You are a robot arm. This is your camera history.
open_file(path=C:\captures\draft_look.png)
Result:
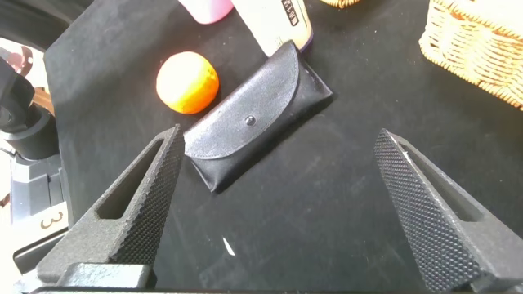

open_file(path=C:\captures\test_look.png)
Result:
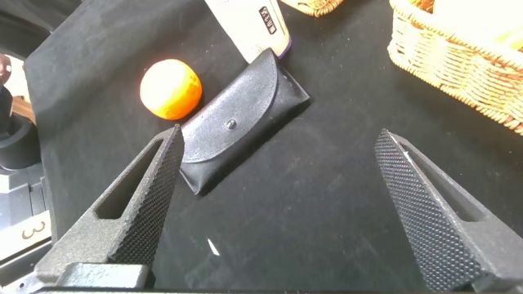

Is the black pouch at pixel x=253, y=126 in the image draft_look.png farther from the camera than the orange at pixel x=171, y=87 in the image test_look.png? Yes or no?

No

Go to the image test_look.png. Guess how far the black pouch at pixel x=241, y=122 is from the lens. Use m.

0.27

